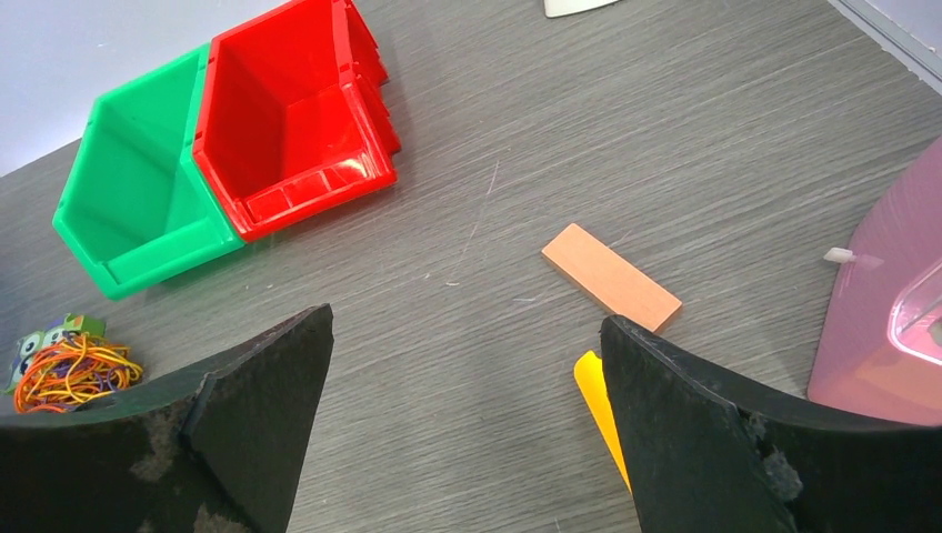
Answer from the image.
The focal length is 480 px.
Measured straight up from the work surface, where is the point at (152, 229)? 1.5 centimetres
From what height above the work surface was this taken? 24.4 centimetres
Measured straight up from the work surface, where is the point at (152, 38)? 4.5 centimetres
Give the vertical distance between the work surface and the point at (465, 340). 0.0 centimetres
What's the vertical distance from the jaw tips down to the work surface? 11.4 centimetres
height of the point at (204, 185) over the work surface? 6.4 centimetres
